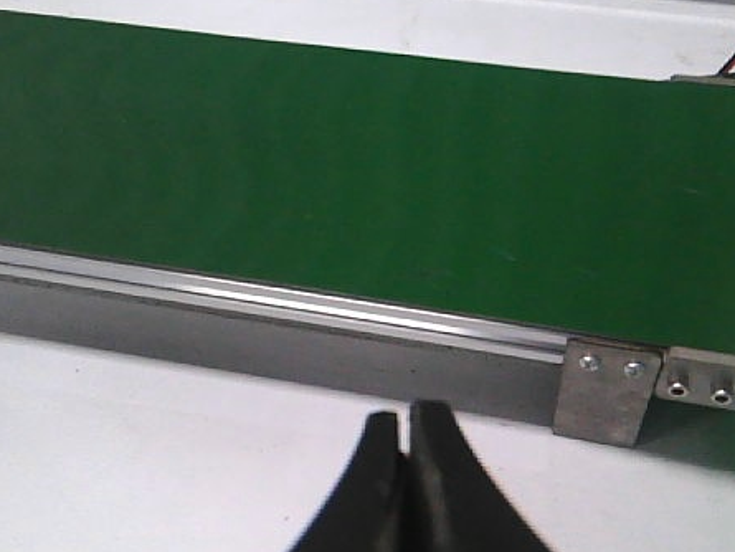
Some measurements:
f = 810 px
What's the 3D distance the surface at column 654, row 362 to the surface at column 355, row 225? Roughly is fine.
12 cm
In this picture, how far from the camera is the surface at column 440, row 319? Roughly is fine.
30 cm
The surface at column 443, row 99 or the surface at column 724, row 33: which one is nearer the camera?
the surface at column 443, row 99
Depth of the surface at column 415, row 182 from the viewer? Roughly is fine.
33 cm
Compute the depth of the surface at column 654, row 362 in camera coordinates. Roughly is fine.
28 cm
